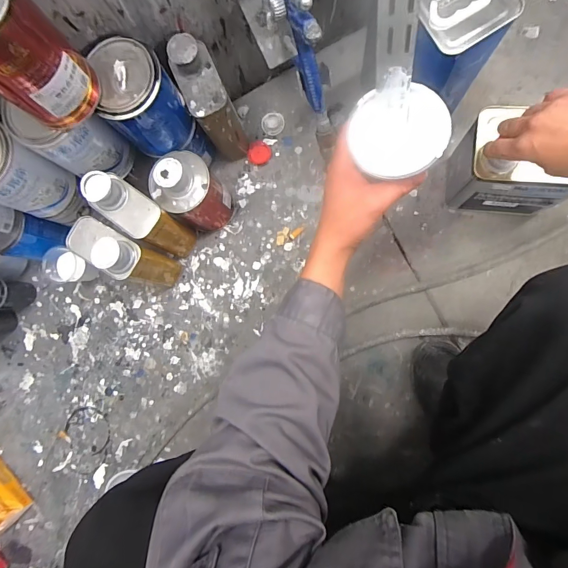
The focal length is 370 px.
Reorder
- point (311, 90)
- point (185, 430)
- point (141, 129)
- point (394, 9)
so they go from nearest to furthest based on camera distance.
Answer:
point (394, 9) < point (311, 90) < point (141, 129) < point (185, 430)

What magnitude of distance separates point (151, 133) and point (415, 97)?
38.2 centimetres

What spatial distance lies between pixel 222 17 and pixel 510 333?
0.586 m

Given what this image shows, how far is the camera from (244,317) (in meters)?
0.709

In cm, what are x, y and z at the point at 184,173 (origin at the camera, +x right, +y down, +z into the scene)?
(-15.5, -17.2, 56.7)

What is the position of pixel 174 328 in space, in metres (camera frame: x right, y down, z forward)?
(-0.216, 0.088, 0.722)

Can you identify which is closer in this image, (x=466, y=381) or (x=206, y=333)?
(x=466, y=381)

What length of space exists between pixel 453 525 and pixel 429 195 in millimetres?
548

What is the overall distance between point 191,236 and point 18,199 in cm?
28.1

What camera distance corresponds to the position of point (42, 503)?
0.744 meters

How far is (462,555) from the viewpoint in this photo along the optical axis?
10.27 inches

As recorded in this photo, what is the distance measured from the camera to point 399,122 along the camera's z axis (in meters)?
0.357

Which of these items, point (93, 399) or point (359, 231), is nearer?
point (359, 231)

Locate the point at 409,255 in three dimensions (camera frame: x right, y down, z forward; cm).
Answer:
(23.4, -5.3, 68.1)

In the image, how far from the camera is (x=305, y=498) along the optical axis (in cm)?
31.0

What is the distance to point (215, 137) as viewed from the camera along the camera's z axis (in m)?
0.616

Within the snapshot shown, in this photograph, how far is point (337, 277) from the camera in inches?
15.14

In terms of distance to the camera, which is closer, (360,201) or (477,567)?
(477,567)

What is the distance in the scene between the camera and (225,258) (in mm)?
718

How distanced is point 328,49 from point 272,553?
78.4cm

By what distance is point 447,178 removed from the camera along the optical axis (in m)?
0.675

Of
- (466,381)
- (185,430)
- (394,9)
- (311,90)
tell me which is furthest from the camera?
(185,430)

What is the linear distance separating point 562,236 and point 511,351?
0.481 m
